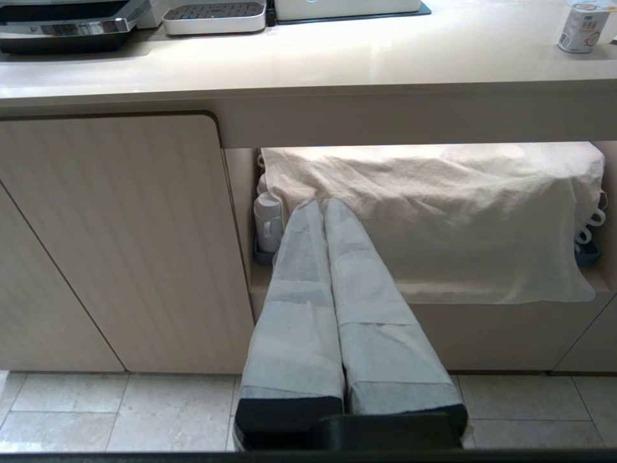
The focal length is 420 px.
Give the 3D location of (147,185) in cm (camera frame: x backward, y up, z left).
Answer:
(-72.3, 8.1, 28.4)

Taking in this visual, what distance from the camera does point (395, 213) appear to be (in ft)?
3.057

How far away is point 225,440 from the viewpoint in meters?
1.103

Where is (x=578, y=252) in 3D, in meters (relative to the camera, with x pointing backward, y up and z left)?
(-0.988, -0.048, -0.617)

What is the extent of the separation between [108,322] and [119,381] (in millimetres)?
304

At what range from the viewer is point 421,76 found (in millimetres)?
617

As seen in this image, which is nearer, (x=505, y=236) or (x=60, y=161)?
(x=60, y=161)

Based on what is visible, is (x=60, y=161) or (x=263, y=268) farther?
(x=263, y=268)

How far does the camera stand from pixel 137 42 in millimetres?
759

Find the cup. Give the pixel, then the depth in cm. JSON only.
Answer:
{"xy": [581, 25], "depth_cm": 64.0}

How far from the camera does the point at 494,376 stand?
1.240 m

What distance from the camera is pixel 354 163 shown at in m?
0.957

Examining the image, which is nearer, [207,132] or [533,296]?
[207,132]

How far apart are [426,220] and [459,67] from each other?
36.8 centimetres

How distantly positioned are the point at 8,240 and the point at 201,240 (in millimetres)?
408

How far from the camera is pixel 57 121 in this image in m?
0.634

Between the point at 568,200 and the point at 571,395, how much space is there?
2.097 ft

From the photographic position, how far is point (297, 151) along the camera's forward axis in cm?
97.7
